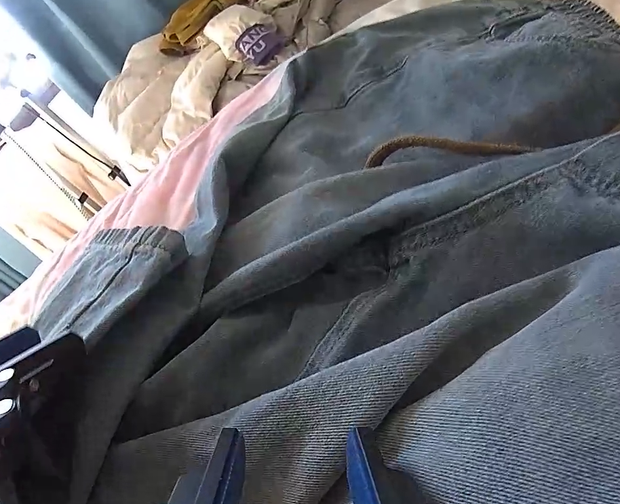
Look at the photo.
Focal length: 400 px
In terms of distance from the camera, by what margin does pixel x=116, y=324 exceed pixel x=603, y=371? Give it in cm. Reply in plain English. Along the optical axis, pixel x=116, y=324 lies beyond pixel x=603, y=371 by 11 cm.
Compute the norm of the vector from pixel x=116, y=324 to pixel x=603, y=371. Give it in cm. Reply in plain English. Between pixel x=116, y=324 and pixel x=603, y=371, the distance is 21 cm.
Is the camera more than 21 cm away from pixel x=293, y=435? Yes or no? No.
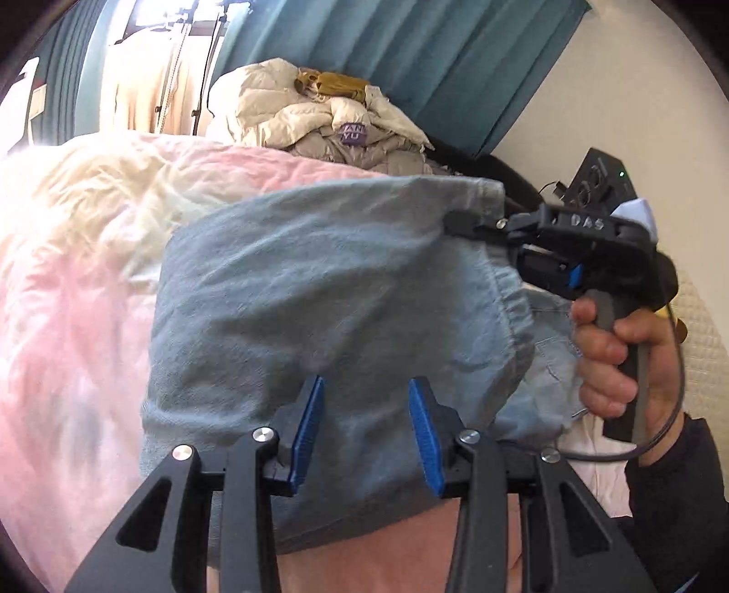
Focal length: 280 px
In terms of distance from the camera, by what margin does pixel x=428, y=195 exceed pixel x=466, y=536? Give it in cm. Reply in plain English. Along the optical axis, pixel x=428, y=195 lies beyond pixel x=466, y=536 by 15 cm.
Compute the norm of the vector from pixel x=494, y=191 to pixel x=430, y=359. Give it in cm. Reply in plain English. Between pixel x=494, y=191 and pixel x=430, y=359, the distance is 14 cm.
Is the camera more than 30 cm away from pixel x=430, y=359? Yes or no? No.
